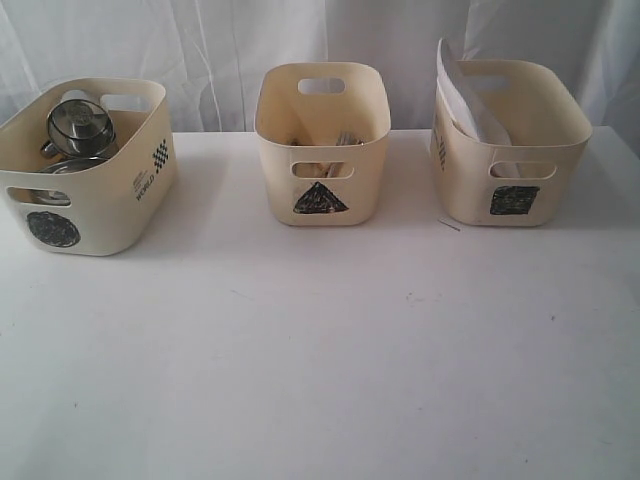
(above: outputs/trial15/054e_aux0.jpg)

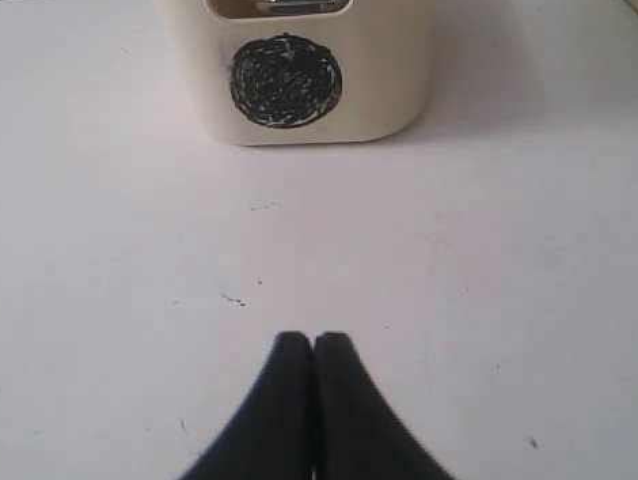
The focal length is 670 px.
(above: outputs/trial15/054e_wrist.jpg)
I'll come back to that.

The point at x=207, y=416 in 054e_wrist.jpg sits 28.4 cm from the camera.
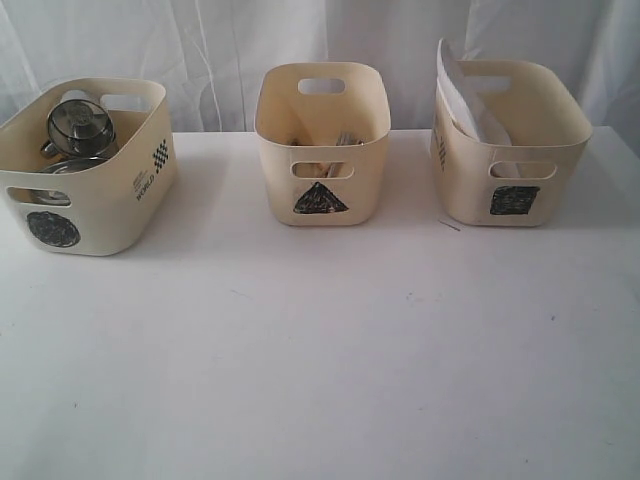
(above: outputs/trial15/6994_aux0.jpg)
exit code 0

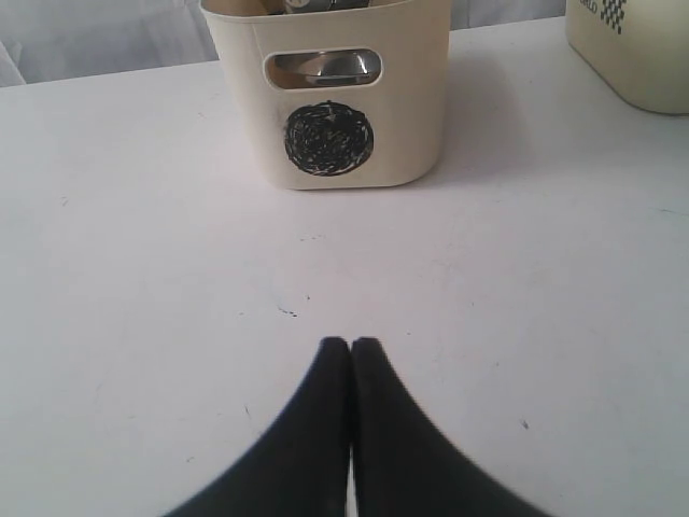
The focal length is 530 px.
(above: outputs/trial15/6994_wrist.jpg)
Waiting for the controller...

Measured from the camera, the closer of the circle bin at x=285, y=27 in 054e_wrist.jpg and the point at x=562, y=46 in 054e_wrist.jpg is the circle bin at x=285, y=27 in 054e_wrist.jpg.
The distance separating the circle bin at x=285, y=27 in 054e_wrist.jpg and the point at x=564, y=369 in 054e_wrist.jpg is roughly 22.0 cm.
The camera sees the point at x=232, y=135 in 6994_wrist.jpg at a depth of 52.9 cm.
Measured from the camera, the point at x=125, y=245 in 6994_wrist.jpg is 40.7 cm away.
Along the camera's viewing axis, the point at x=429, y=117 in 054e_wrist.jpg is 44.0 cm out.
